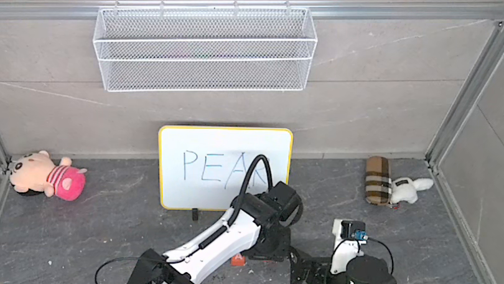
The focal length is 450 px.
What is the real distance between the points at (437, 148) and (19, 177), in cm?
109.3
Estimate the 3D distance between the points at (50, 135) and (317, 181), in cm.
72.0
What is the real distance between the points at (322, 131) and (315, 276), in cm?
56.3
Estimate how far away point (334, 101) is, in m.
1.137
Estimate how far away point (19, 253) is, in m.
1.047
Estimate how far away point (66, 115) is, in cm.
116.0
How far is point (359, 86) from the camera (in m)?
1.097
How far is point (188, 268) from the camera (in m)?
0.660
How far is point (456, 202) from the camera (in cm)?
120.6
